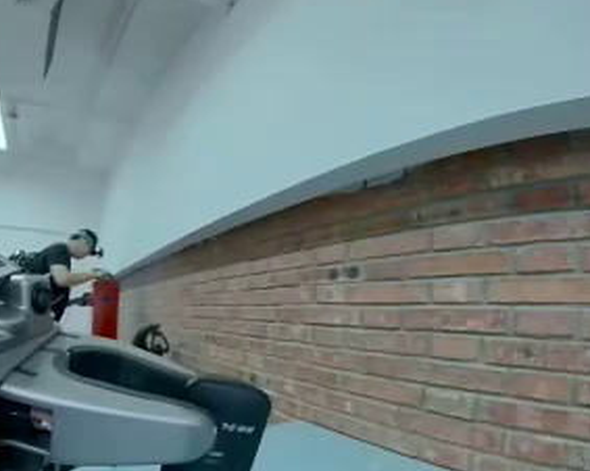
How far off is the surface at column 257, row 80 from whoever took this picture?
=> Approximately 1.20 m
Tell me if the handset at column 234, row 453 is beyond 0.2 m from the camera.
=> No
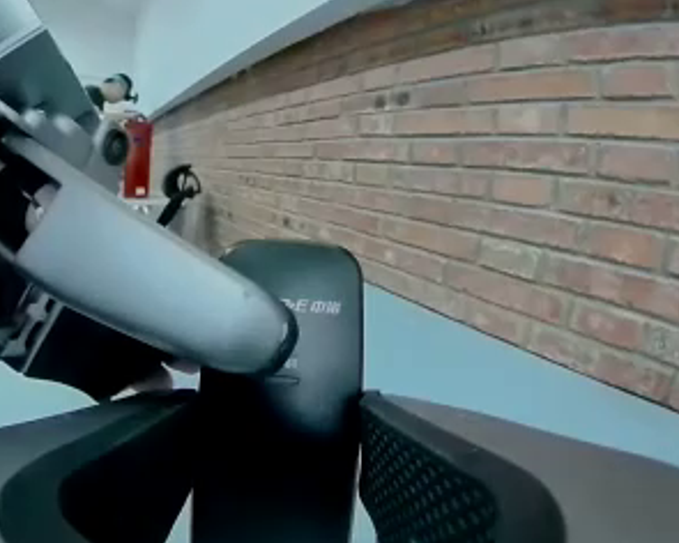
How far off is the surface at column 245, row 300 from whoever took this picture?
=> Approximately 0.09 m
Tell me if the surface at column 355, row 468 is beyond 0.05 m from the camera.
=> Yes
